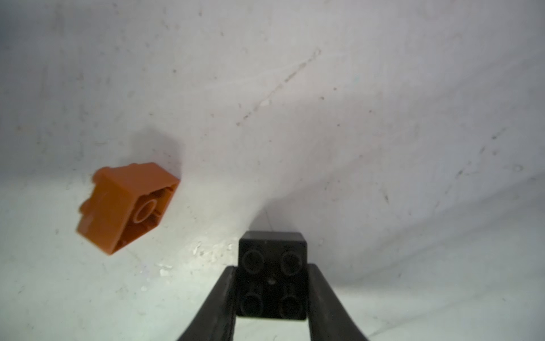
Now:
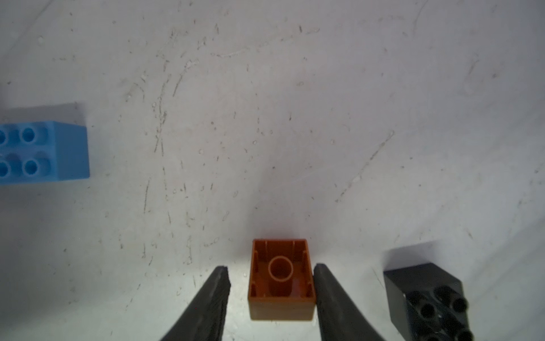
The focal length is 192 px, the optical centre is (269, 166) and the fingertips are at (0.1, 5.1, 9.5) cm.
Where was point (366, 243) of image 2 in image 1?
[262, 180]
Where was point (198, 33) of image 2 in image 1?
out of view
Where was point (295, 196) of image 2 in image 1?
[193, 109]
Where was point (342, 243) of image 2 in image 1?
[236, 173]
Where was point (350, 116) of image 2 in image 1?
[270, 22]
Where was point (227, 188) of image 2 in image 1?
[123, 85]
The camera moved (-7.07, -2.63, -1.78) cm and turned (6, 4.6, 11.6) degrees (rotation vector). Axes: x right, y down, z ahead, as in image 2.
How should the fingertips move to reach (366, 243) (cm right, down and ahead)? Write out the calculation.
Match in image 1: (262, 180)
Lens distortion: small
Corrected for the turn = (262, 180) rotated by (-6, -4.6, -11.6) degrees = (251, 203)
Disparity in x = 251 - 366 = -115 px
Pixels from centre = 251 - 269 = -18 px
Depth = (focal length · move right - pixels from centre · move ahead) / disparity = (192 · (-7.07) - (-18) · (-1.78)) / (-115) = (-1357.44 - 32.04) / (-115) = -1389.48 / (-115) = 12.1 cm
Right of the camera ≈ 6.2 cm
Down from the camera ≈ 4.6 cm
From the fingertips = (right, down, depth) - fingertips = (6.2, 4.6, 12.1) - (0.1, 5.1, 9.5) = (6.1, -0.5, 2.6) cm
If I closed now, would that point be between the fingertips? no
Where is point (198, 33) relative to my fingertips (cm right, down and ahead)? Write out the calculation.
Match in image 1: out of view, so can't triangulate
Estimated depth ≈ 12.1 cm
Right of the camera ≈ -4.5 cm
Down from the camera ≈ -7.8 cm
From the fingertips = (right, down, depth) - fingertips = (-4.5, -7.8, 12.1) - (0.1, 5.1, 9.5) = (-4.6, -12.9, 2.6) cm
If I closed now, would that point be between the fingertips? no
